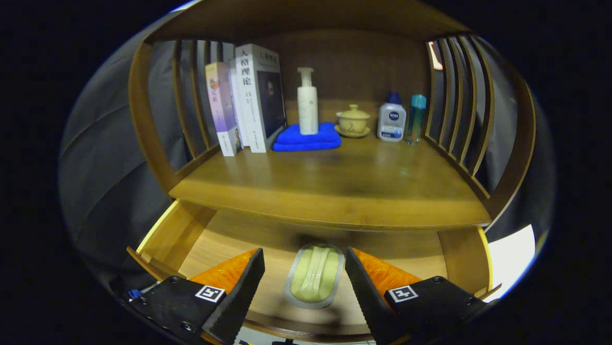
How long would a straight line from the cabinet located at (331, 193) to the white bottle located at (308, 101) be?
~24.3 cm

How far apart, point to point, are the folded blue cloth located at (307, 138) and the open drawer located at (231, 234)?
My estimate is 26.6 cm.

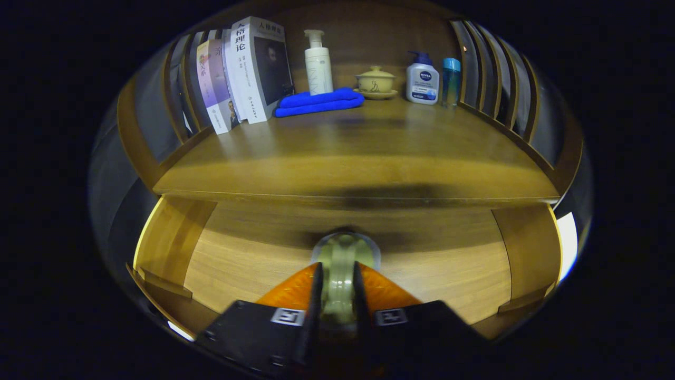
How long would a straight line from the folded blue cloth located at (326, 97) to the wooden countertop located at (358, 153) be?
~16.0 cm

How far apart, point to point, are the point at (435, 235) and the saucer located at (379, 96)?
My estimate is 28.1 cm.

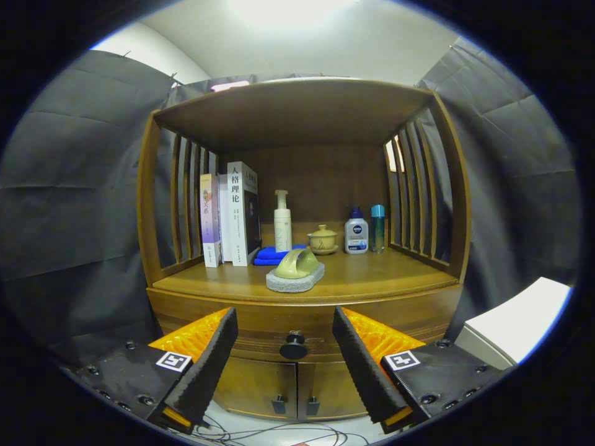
How long would a straight line from the point at (343, 195) to the green handled brush located at (296, 269) be?
~38.7 cm

How far apart, point to point, are the folded blue cloth located at (271, 254) and the small lidded yellow cup located at (323, 238)?
My estimate is 14.5 cm.

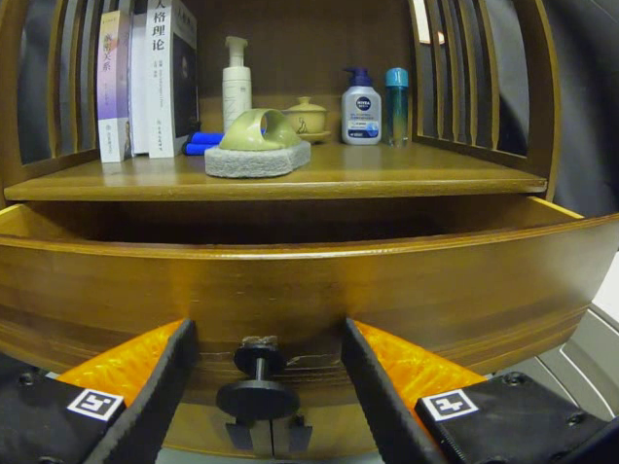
How long would a straight line from the small lidded teacup located at (307, 117) to the countertop located at (425, 179) be?
~27.5 cm

How far apart, point to point, are the white pump bottle located at (235, 80) and the point at (439, 116)?
My estimate is 32.5 cm.

